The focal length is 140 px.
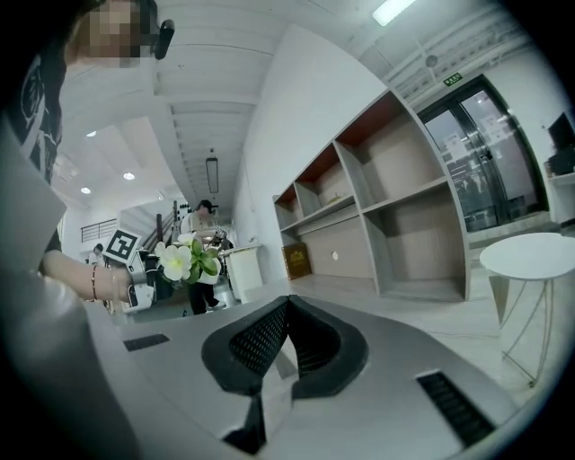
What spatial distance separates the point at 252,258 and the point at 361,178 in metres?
1.301

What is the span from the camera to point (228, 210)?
4569 millimetres

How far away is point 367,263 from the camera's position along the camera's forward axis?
1.731 feet

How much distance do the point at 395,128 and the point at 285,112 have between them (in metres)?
0.894

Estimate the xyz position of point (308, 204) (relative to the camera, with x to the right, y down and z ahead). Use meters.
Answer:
(0.105, -0.132, 0.694)

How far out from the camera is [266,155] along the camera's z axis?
4.306ft

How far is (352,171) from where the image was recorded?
419 mm

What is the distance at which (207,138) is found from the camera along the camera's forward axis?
179.7cm

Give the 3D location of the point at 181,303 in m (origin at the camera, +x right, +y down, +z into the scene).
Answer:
(-2.099, 1.439, 2.051)

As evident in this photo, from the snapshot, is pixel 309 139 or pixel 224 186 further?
pixel 224 186

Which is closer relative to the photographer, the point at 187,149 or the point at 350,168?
the point at 350,168

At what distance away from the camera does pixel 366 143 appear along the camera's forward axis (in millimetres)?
435

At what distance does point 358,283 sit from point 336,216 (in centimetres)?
31.9

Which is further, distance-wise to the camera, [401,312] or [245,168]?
[245,168]

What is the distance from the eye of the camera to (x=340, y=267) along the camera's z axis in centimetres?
67.1

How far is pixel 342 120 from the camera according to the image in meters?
0.499

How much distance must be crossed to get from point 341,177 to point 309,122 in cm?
43.1

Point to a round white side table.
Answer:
(529,255)
